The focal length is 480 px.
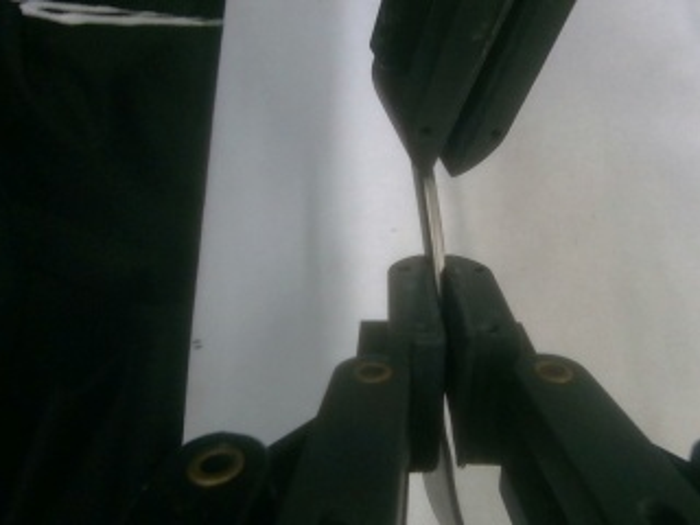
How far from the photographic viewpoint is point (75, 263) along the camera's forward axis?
0.20 m

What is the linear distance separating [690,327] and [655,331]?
0.02 metres

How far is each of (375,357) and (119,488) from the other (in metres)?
0.15

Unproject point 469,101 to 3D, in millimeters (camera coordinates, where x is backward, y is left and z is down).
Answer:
(-87, -22, -30)

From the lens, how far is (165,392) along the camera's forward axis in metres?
0.19

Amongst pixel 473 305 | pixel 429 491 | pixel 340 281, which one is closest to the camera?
pixel 473 305

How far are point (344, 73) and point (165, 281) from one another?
0.369ft

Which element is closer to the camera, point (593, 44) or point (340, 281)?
point (340, 281)

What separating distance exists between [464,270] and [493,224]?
8.6cm

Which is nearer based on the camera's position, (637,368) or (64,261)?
(637,368)

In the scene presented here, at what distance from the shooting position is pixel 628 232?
178 millimetres

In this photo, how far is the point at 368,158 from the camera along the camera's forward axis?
171 mm

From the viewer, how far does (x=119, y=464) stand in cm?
17.9

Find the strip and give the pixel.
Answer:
(434,219)

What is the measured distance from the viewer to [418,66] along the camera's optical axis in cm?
8.0

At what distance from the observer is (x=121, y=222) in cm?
20.6

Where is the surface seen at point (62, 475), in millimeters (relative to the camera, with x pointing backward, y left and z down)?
(-170, 97, 73)

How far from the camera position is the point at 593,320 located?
0.17m
